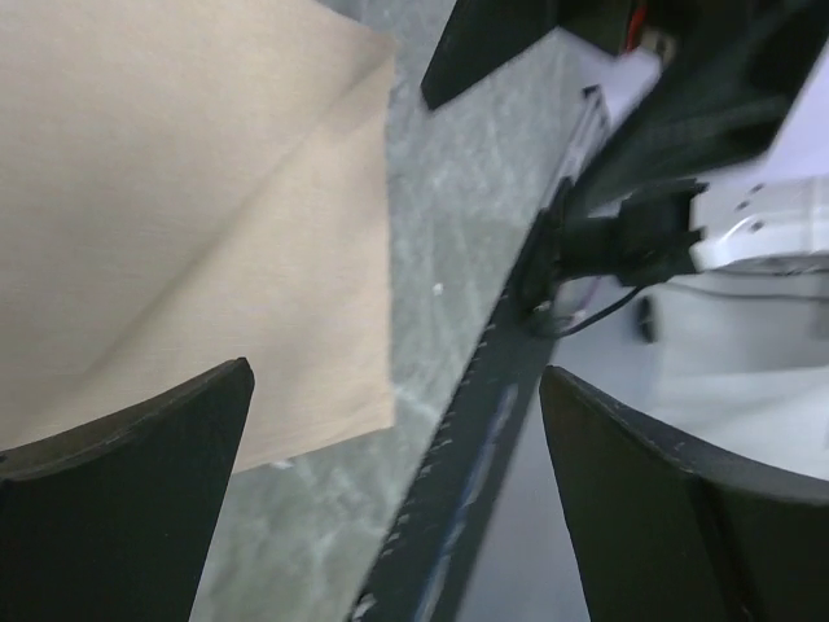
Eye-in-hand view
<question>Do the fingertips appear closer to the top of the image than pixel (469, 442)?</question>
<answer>yes</answer>
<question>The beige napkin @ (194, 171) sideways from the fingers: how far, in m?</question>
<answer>left 0.096</answer>
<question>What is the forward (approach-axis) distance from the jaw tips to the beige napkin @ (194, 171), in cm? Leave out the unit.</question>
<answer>11.5</answer>
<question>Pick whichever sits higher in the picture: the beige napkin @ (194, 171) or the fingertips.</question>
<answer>the beige napkin @ (194, 171)</answer>
